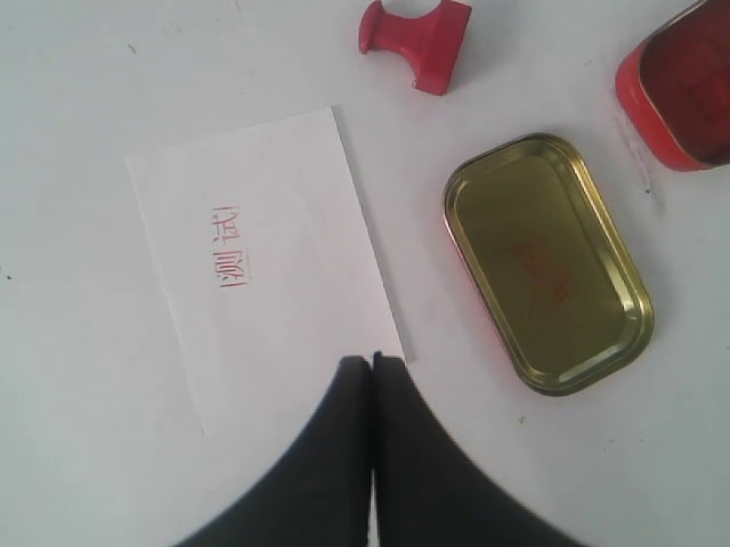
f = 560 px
<question>The gold tin lid, the red stamp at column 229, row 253: which is bigger in real life? Return JSON.</question>
<answer>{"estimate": "gold tin lid"}</answer>
<question>To end up at the gold tin lid, should the white paper at column 257, row 233 be nudged left or right? Return JSON.</question>
<answer>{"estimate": "right"}</answer>
<question>Tell me whether the red stamp is left or right of the gold tin lid in the image. Return JSON.</question>
<answer>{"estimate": "left"}</answer>
<question>To reach the red tin at column 673, row 84, which way would the gold tin lid need to slide across the image, right or left? Return JSON.</question>
<answer>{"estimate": "right"}</answer>
<question>To bring the red tin at column 673, row 84 over to the white paper at column 257, row 233, does the robot need to move it down or up in the image? Return JSON.</question>
<answer>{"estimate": "down"}</answer>
